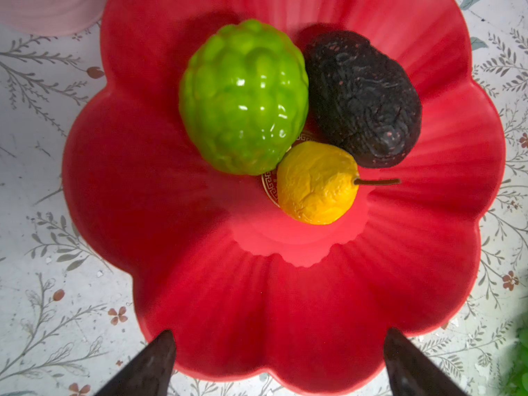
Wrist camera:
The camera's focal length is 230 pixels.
1. Compared with the left side of the image, does the right side show less or more of the pink cup?
(A) less
(B) more
A
2. If I want to set a napkin beside the yellow fruit at [318, 171] on the side away from the pink cup, which side of the yellow fruit at [318, 171] is that in the image, right or left?
(A) right
(B) left
A
